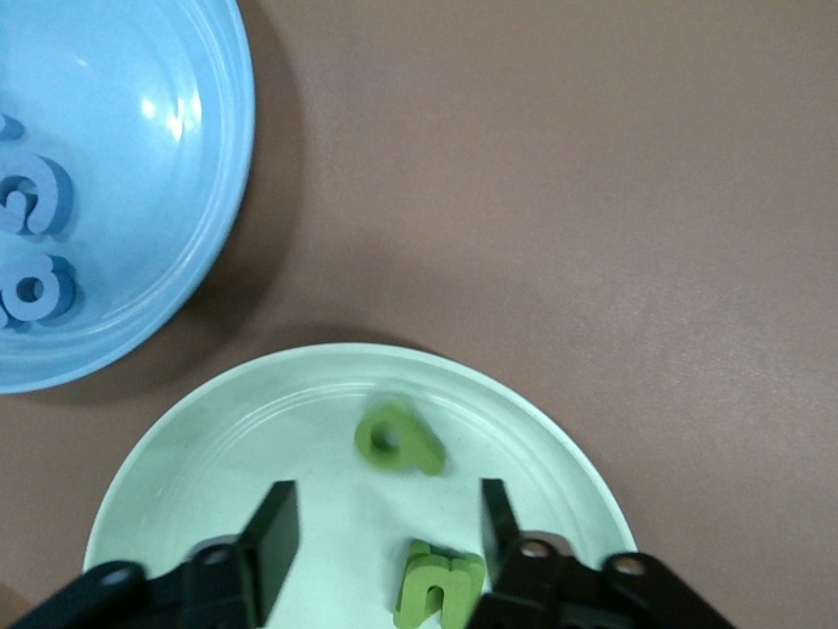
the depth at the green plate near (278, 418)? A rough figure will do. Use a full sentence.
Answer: Measured from the camera, the green plate near (278, 418) is 19 centimetres away.
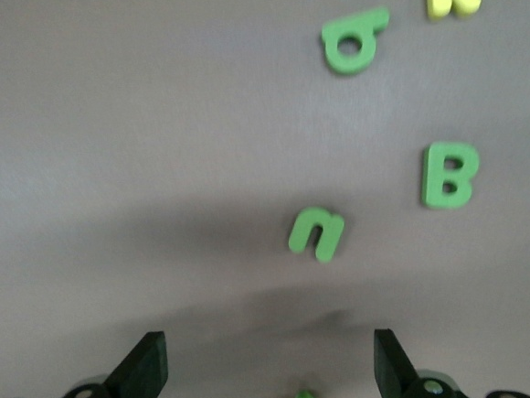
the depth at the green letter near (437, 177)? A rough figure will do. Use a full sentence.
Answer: Measured from the camera, the green letter near (437, 177) is 17 centimetres away.
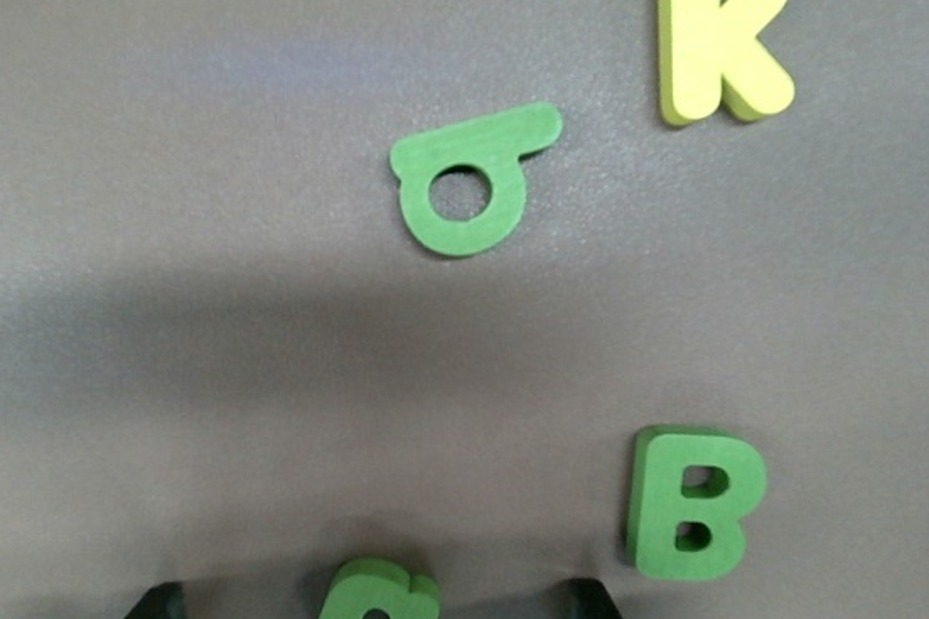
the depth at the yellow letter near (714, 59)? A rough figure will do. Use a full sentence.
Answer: Measured from the camera, the yellow letter near (714, 59) is 12 centimetres away.
